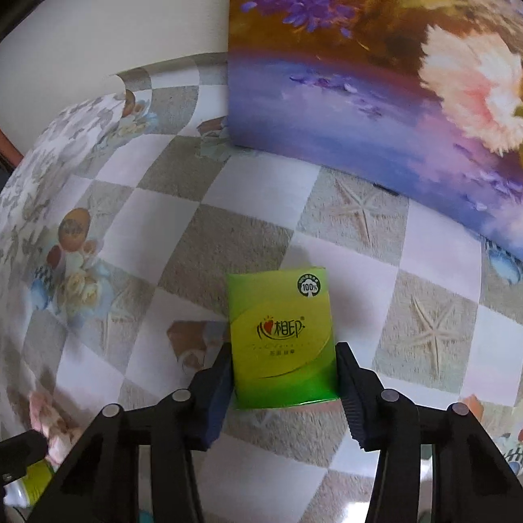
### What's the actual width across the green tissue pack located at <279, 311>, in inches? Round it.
Around 2 inches, I'd say.

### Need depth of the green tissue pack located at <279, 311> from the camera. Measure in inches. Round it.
Looks like 4 inches.

